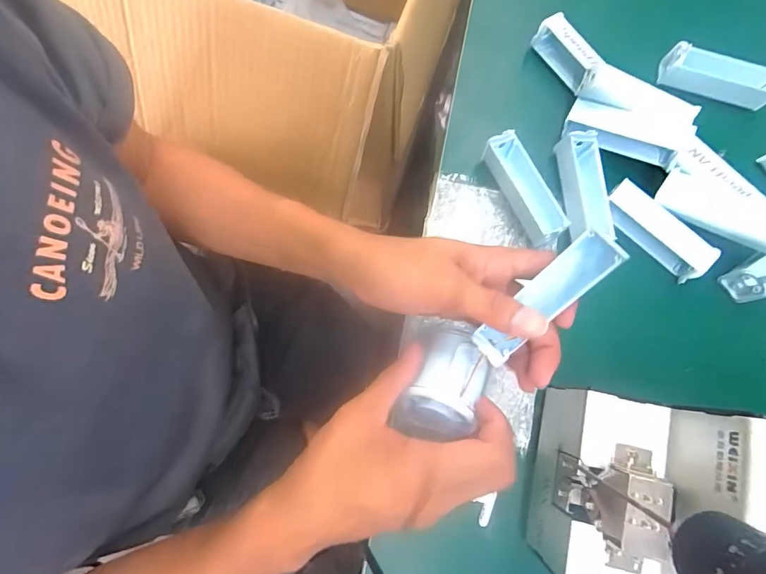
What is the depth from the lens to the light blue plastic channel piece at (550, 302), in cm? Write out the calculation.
Edges: (481, 351), (611, 241)
Real span parallel to the image plane ~ 10.7 cm
Span in the image = sqrt((611 - 481)**2 + (351 - 241)**2) = 170 px
Focal length ~ 420 px
Depth = focal length * real span / span in the image = 420 * 10.7 / 170 = 26.4 cm
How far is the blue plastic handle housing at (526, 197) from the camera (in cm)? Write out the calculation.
Edges: (491, 137), (555, 250)
Real span parallel to the image plane ~ 11.8 cm
Span in the image = sqrt((555 - 491)**2 + (250 - 137)**2) = 130 px
Depth = focal length * real span / span in the image = 420 * 11.8 / 130 = 38.1 cm
